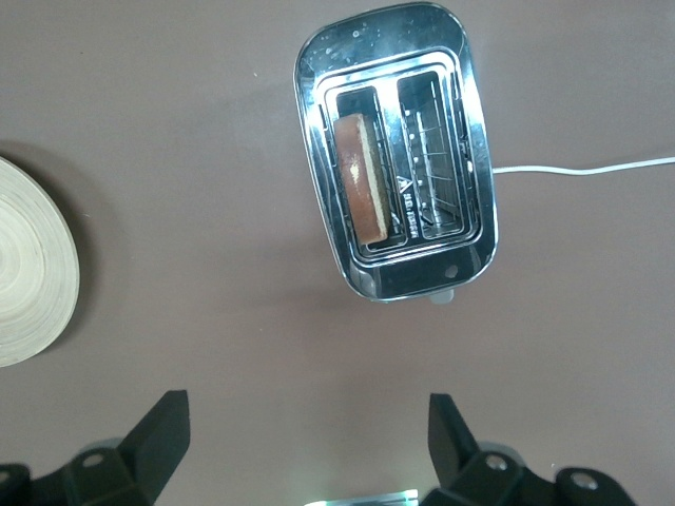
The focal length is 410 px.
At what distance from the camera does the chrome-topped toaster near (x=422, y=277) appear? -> Approximately 0.374 m.
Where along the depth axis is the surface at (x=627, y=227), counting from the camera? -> Approximately 0.550 m.
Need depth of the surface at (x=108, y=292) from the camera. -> Approximately 0.572 m.
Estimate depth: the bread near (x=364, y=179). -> Approximately 0.305 m.
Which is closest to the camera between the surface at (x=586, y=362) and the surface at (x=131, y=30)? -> The surface at (x=131, y=30).
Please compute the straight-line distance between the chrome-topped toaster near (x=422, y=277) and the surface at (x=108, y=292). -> Approximately 0.449 m.
